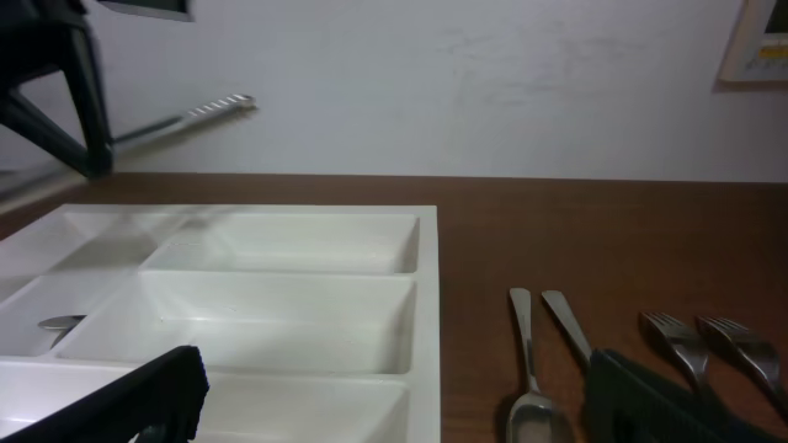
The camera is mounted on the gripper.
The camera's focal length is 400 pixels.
Specify the displacement of the fingertips to the metal spoon near x=537, y=423, resolved along the gripper's left-right, up-down and forward-back axes. [m] Answer: right 0.095 m, down 0.157 m, forward 0.109 m
Is the gripper to the left of the slim metal utensil near x=740, y=346 in the image? Answer: yes
how far till the fingertips are even with the slim metal utensil near x=740, y=346
[m] Answer: 0.159 m
